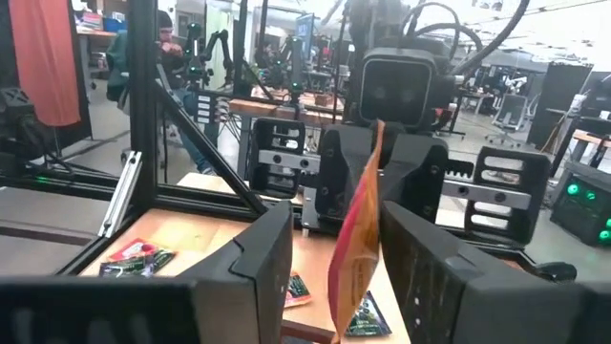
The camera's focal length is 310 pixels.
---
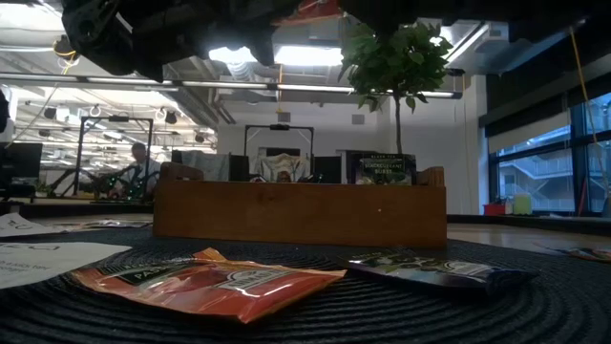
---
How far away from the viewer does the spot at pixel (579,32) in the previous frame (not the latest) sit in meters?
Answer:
roughly 3.62 m
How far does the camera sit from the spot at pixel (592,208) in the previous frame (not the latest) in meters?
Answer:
roughly 2.65 m
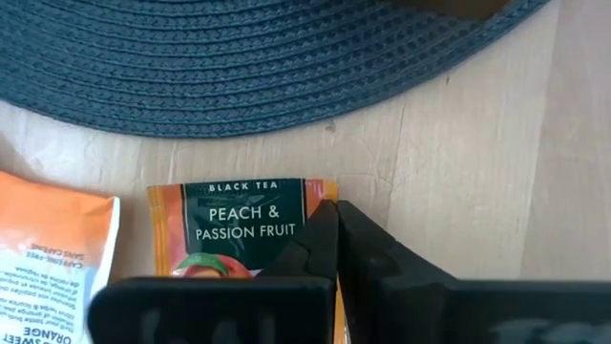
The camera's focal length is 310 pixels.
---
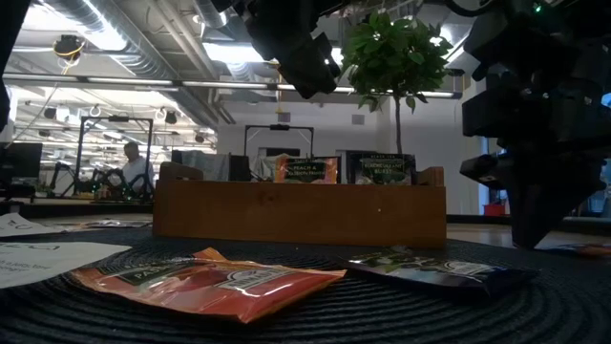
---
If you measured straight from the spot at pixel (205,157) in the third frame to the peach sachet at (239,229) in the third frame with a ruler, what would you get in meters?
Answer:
roughly 0.03 m
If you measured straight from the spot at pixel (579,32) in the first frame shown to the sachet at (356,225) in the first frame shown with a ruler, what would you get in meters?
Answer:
roughly 5.04 m
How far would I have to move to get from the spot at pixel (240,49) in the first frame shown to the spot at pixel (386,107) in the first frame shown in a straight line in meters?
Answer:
roughly 2.03 m
